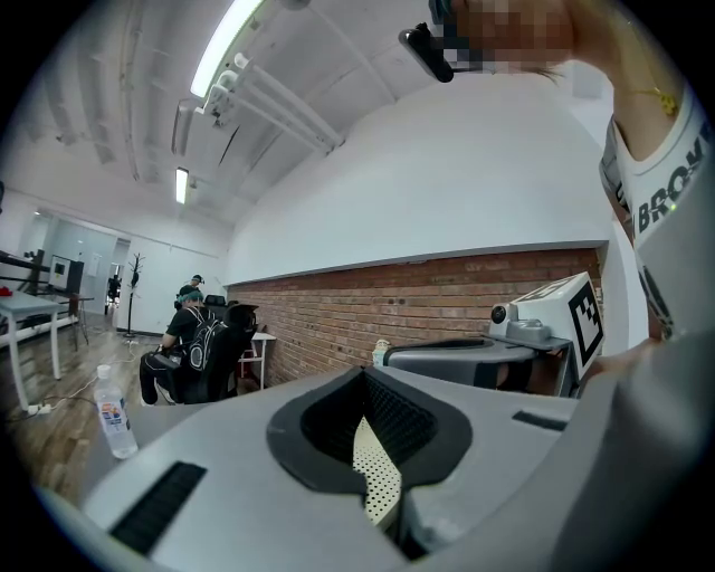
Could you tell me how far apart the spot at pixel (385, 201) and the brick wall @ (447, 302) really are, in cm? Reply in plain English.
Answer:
Estimated: 72.4 cm.
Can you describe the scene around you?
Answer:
I'm in a bright indoor workspace with white walls, a strip of red brick and long ceiling lights. A person in dark clothing sits in a black chair on the left, and someone in a white top is close by on the right. A clear plastic bottle stands on the left, and grey equipment fills the foreground.
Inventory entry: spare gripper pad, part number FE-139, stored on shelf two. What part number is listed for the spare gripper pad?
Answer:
FE-139
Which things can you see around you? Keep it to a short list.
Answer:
Bottle, chair, backpack, table, ceiling lights, people
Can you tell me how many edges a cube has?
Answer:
12 edges
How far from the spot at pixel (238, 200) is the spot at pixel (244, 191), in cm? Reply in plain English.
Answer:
Looks like 45.3 cm.
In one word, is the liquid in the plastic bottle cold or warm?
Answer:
Unknown
